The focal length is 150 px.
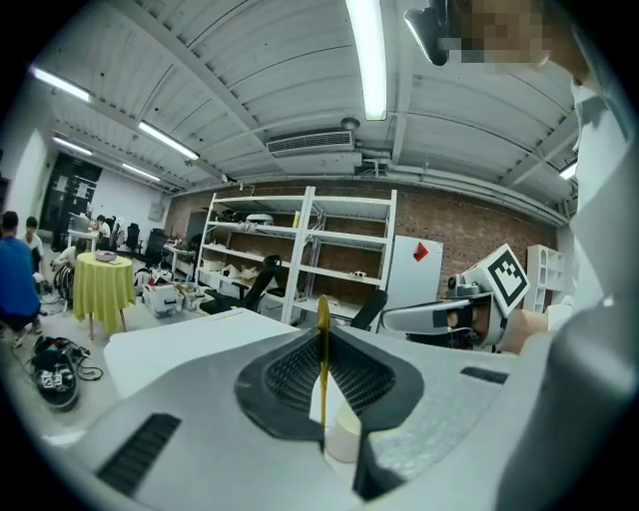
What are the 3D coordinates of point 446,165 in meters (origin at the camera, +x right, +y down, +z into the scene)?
(2.010, -1.416, 1.789)

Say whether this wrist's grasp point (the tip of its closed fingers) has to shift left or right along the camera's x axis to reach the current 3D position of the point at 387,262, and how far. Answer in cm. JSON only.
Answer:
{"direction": "right", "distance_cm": 67.2}

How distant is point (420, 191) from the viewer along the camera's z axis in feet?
6.67

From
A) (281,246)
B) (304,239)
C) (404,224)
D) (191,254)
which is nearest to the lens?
(304,239)

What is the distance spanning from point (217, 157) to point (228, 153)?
405 mm

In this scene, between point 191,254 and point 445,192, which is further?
point 191,254

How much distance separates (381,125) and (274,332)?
2392 mm

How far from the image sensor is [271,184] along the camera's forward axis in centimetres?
288.8

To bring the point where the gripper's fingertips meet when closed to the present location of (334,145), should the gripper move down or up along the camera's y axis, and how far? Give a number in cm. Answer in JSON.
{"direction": "up", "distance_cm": 146.7}

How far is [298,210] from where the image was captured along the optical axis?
7.809 ft

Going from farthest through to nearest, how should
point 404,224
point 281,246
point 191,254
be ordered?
1. point 191,254
2. point 281,246
3. point 404,224

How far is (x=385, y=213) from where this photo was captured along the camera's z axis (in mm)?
1827

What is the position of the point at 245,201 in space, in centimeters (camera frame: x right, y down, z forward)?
(-123.1, -86.1, 224.9)

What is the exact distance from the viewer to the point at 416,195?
6.716ft

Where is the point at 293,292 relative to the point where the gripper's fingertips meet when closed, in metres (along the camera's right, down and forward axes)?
(-0.331, 0.406, 1.614)

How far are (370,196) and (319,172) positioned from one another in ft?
3.09

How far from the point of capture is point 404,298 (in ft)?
4.65

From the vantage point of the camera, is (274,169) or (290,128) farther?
(274,169)

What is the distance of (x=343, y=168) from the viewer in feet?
7.02

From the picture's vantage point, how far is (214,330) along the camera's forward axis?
47.2 cm

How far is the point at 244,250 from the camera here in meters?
2.86

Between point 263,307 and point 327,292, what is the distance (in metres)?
1.16

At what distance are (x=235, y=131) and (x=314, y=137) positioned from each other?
140.7 cm

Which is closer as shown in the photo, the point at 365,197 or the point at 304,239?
the point at 304,239

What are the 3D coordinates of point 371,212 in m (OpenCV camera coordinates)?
(0.670, -0.547, 1.887)

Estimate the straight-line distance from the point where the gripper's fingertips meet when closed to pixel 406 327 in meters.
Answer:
0.10

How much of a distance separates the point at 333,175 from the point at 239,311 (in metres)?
2.39
